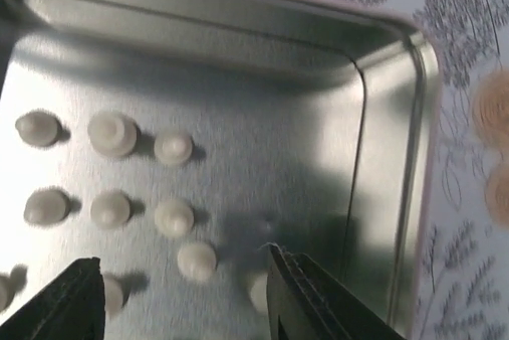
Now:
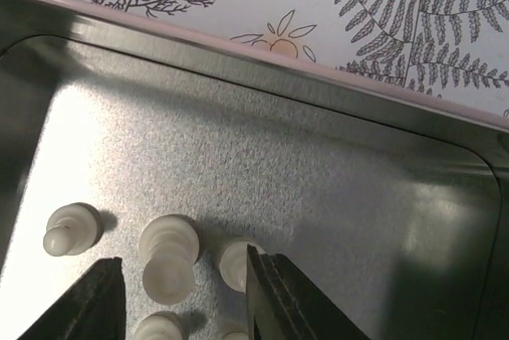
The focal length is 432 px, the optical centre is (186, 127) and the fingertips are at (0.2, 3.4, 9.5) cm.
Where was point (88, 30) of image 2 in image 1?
out of view
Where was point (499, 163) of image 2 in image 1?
[362, 59]
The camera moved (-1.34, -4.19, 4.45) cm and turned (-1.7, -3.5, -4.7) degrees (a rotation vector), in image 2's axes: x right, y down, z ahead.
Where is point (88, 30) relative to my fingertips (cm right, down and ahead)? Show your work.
In image 1: out of view, so can't triangulate
Depth by eye ≈ 12.7 cm
Right of the camera = (x − centre x) × depth / focal length = (88 − 186) × 12.7 / 432 = -2.9 cm
Down from the camera = (y − centre y) × depth / focal length = (30 − 127) × 12.7 / 432 = -2.9 cm
Offset = (right, down, depth) − fingertips = (-2.9, -2.9, 12.7) − (0.2, 3.4, 9.5) = (-3.1, -6.3, 3.2) cm
Between the fingers? no
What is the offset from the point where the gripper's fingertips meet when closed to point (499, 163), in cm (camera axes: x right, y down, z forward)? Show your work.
In image 1: (362, 59)
Lens distortion: small
Without the rotation = (362, 59) rotated by (1.7, 3.5, 4.7) degrees = (400, 60)
Shift in y = 60 − 163 = -103 px
Pixels from centre = 60 − 127 = -67 px
Depth = (focal length × move down − pixels from centre × move ahead) / shift = (432 × (-4.19) − (-67) × 4.45) / (-103) = (-1810.08 − (-298.15)) / (-103) = -1511.93 / (-103) = 14.7 cm
Right of the camera ≈ 10.8 cm
Down from the camera ≈ 1.2 cm
Offset = (right, down, depth) − fingertips = (10.8, 1.2, 14.7) − (0.2, 3.4, 9.5) = (10.6, -2.2, 5.2) cm
Between the fingers? no
